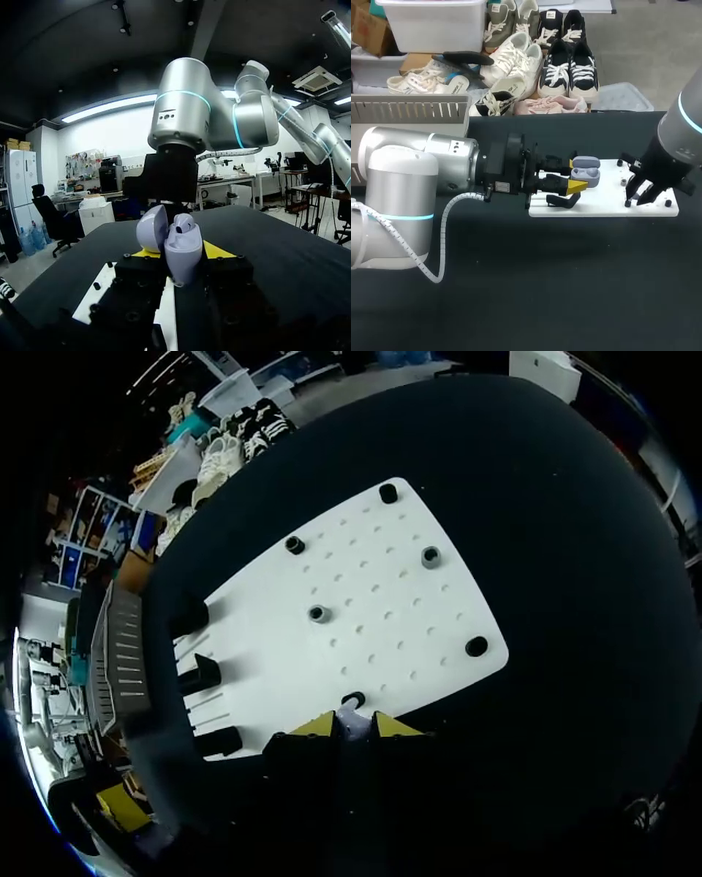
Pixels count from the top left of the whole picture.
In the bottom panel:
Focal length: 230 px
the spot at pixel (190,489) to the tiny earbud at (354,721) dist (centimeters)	92.1
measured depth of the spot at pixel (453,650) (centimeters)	12.9
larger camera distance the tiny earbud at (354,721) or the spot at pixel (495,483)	spot at pixel (495,483)
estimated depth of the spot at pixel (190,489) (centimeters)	56.3
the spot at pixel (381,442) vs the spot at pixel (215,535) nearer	spot at pixel (381,442)
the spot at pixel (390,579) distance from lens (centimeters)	14.6
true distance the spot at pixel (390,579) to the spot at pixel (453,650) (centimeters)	6.0
